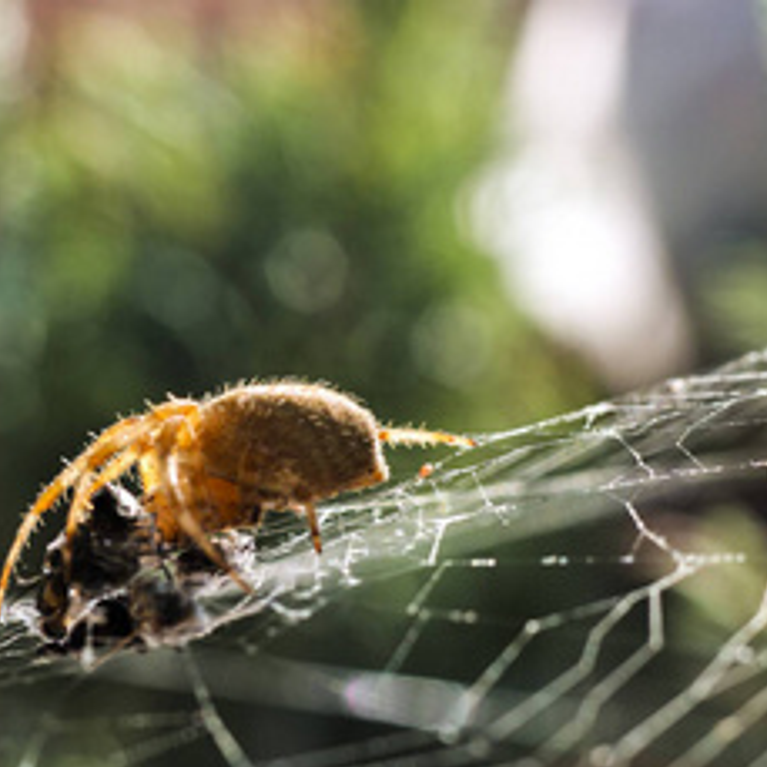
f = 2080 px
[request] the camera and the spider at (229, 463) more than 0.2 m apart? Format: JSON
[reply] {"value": false}
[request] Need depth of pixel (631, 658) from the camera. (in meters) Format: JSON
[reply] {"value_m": 0.132}
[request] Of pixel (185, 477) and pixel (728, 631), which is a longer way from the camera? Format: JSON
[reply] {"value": "pixel (728, 631)"}
